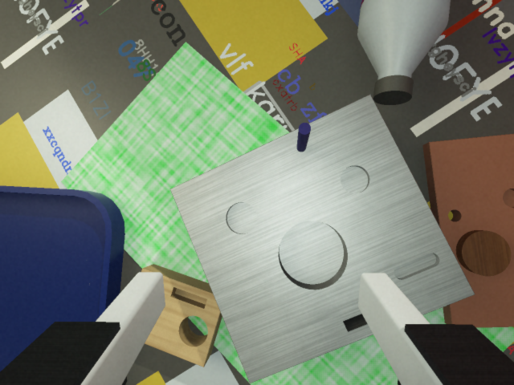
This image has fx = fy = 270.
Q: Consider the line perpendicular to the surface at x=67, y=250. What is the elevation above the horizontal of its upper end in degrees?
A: 90
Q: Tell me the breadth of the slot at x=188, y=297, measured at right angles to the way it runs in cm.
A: 1
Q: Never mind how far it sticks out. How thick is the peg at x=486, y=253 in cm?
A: 4
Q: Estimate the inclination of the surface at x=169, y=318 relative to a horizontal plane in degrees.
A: 0
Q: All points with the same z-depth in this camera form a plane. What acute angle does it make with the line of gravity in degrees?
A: 82
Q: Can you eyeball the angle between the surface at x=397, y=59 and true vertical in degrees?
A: 58
